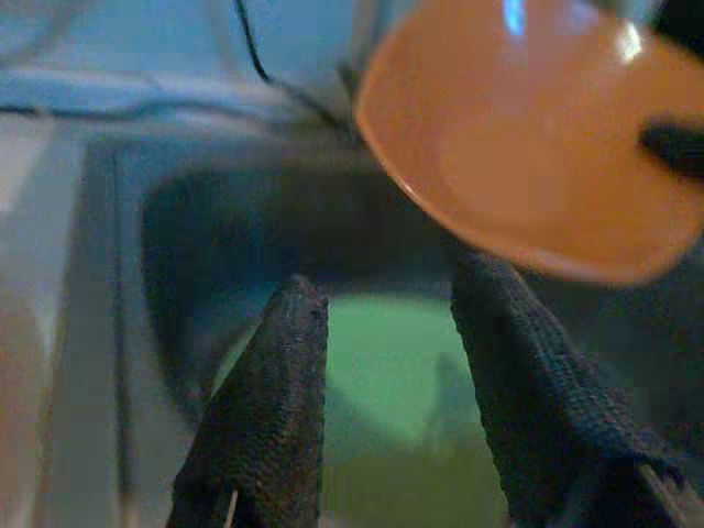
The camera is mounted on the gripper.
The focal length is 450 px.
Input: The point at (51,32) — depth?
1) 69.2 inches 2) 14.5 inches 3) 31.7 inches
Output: 2
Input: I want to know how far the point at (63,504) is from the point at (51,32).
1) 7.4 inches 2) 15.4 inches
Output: 2
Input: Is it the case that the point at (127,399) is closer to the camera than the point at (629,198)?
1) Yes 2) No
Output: 1
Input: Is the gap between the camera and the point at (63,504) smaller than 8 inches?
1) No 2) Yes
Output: 2
